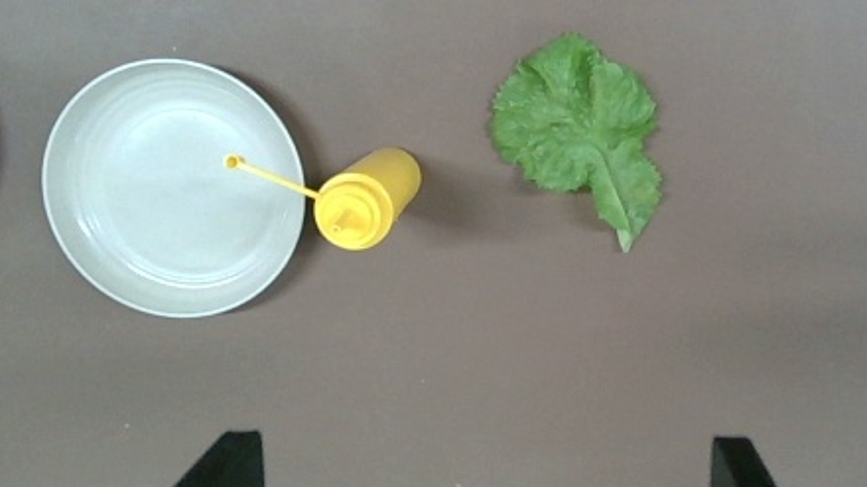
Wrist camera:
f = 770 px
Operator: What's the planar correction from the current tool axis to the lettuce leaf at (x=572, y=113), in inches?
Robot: Right 1.4in and up 2.3in
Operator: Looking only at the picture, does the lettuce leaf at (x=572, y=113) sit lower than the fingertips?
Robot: No
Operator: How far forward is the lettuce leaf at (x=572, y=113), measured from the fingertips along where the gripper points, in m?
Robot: 0.420m
